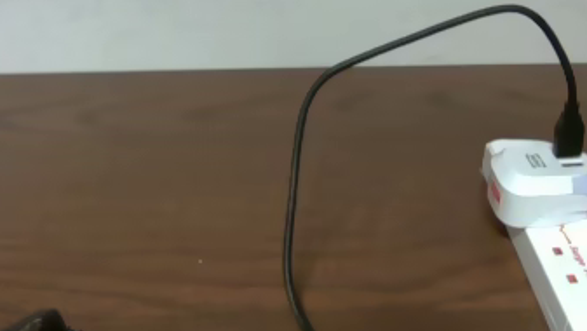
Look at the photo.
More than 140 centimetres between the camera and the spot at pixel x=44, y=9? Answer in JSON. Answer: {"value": false}
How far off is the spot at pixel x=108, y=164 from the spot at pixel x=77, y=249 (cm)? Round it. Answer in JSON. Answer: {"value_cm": 11}
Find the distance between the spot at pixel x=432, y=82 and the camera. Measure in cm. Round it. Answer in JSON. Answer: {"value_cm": 57}
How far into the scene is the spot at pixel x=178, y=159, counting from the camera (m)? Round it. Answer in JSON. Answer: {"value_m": 0.47}
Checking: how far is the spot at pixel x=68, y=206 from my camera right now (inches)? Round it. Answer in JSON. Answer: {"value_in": 17}
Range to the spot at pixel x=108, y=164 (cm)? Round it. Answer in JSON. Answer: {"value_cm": 47}
